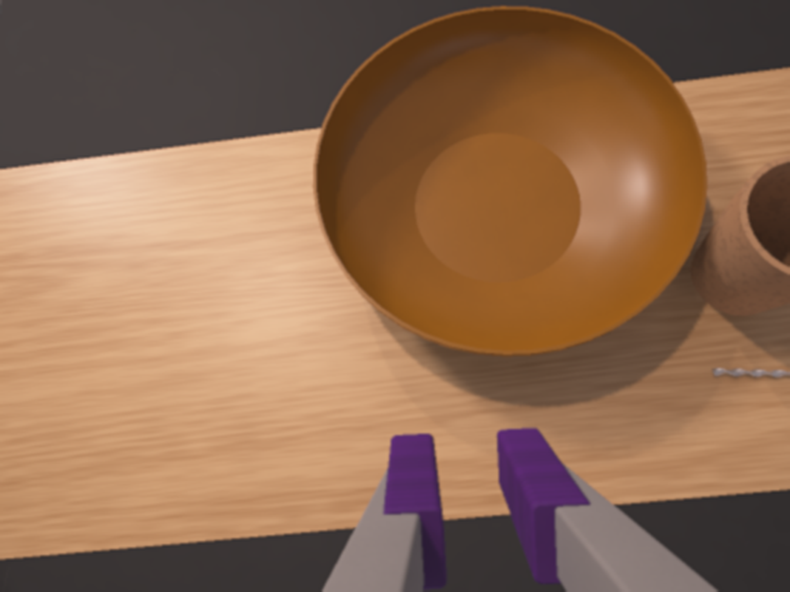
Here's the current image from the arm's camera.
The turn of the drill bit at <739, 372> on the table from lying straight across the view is 3 degrees.
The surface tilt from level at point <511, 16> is 81 degrees.
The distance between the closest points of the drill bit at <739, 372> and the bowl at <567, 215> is 2.0 in.
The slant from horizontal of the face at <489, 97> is 28 degrees.
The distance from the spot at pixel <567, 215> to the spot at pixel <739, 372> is 4.1 in.
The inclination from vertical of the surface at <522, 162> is 90 degrees.
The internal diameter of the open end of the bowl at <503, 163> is 6.5 in.
